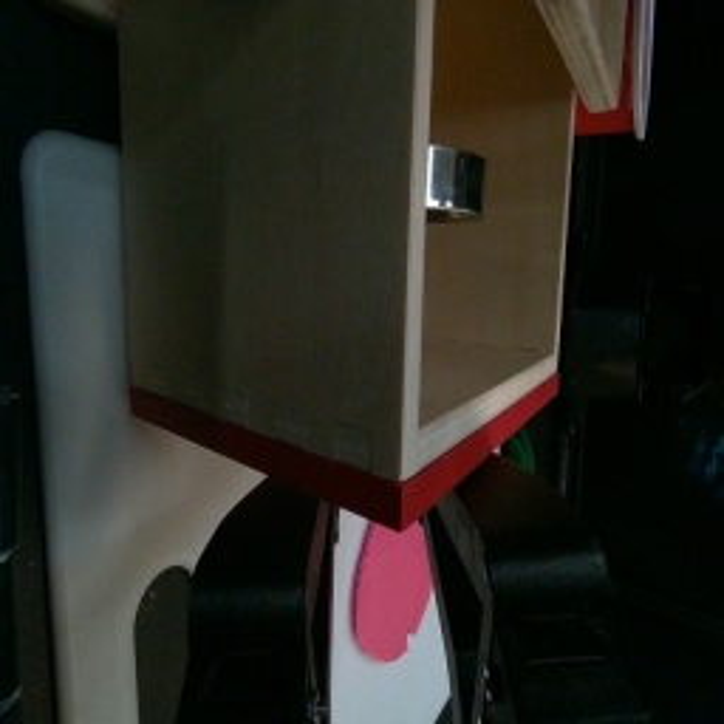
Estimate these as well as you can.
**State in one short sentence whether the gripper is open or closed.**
The gripper is open, with a gap between its two black fingers.

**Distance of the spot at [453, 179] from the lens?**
0.10 m.

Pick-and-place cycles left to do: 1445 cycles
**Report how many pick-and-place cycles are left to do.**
1445 cycles

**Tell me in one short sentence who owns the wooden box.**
I can't tell who owns the wooden box from a photo.

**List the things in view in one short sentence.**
In view are a wooden box with a red base, a shiny metal ring-like object, a pale board with a rounded corner, a pink rounded shape on a white surface, and a black gripper.

